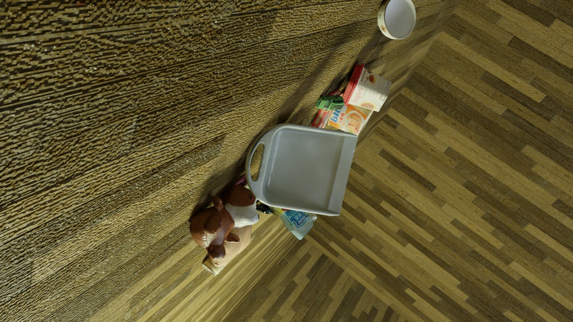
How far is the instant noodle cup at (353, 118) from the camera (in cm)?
140.8
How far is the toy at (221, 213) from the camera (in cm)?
96.3
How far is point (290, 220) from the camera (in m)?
1.384
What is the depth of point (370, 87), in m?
1.224
